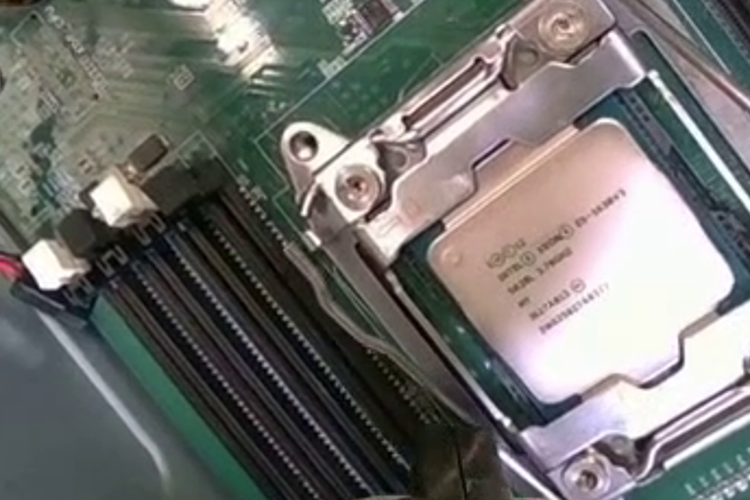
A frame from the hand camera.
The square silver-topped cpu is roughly 0.042 m across.
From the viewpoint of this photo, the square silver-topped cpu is 0.149 m away.
